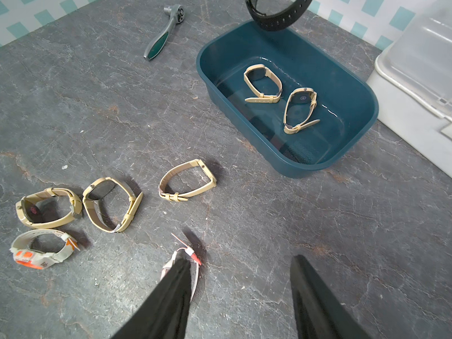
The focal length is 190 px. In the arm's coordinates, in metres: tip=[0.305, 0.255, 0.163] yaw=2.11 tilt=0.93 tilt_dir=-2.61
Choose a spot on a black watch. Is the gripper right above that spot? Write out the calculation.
Black watch: pixel (272, 23)
Where the gripper would land: (239, 270)
Error right in the image: about 0.037 m
Error up in the image: about 0.241 m
Image right, in the arm's axes = (cos(yaw), sin(yaw)) = (cos(2.11), sin(2.11)) = (-0.513, 0.858)
Image up, in the arm's axes = (-sin(yaw), cos(yaw)) = (-0.858, -0.513)
Move = error right * image right + error up * image up = 0.037 * (-0.513, 0.858) + 0.241 * (-0.858, -0.513) = (-0.226, -0.092) m
Target = tip + move = (0.305, 0.255) + (-0.226, -0.092) = (0.079, 0.163) m
Length of the move = sqrt((-0.226)^2 + (-0.092)^2) = 0.244 m
Lined up (within 0.02 m)? 0.244 >= 0.02, so no
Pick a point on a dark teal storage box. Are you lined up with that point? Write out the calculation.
Dark teal storage box: pixel (304, 152)
Where the gripper would land: (239, 270)
Error right in the image: about 0.099 m
Error up in the image: about 0.149 m
Image right, in the arm's axes = (cos(yaw), sin(yaw)) = (cos(2.11), sin(2.11)) = (-0.513, 0.858)
Image up, in the arm's axes = (-sin(yaw), cos(yaw)) = (-0.858, -0.513)
Move = error right * image right + error up * image up = 0.099 * (-0.513, 0.858) + 0.149 * (-0.858, -0.513) = (-0.179, 0.009) m
Target = tip + move = (0.305, 0.255) + (-0.179, 0.009) = (0.126, 0.264) m
Length of the move = sqrt((-0.179)^2 + 0.009^2) = 0.179 m
Lined up (within 0.02 m)? 0.179 >= 0.02, so no
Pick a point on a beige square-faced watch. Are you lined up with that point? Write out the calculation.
Beige square-faced watch: pixel (99, 188)
Where the gripper would land: (239, 270)
Error right in the image: about -0.188 m
Error up in the image: about 0.088 m
Image right, in the arm's axes = (cos(yaw), sin(yaw)) = (cos(2.11), sin(2.11)) = (-0.513, 0.858)
Image up, in the arm's axes = (-sin(yaw), cos(yaw)) = (-0.858, -0.513)
Move = error right * image right + error up * image up = -0.188 * (-0.513, 0.858) + 0.088 * (-0.858, -0.513) = (0.021, -0.206) m
Target = tip + move = (0.305, 0.255) + (0.021, -0.206) = (0.326, 0.049) m
Length of the move = sqrt(0.021^2 + (-0.206)^2) = 0.207 m
Lined up (within 0.02 m)? 0.207 >= 0.02, so no
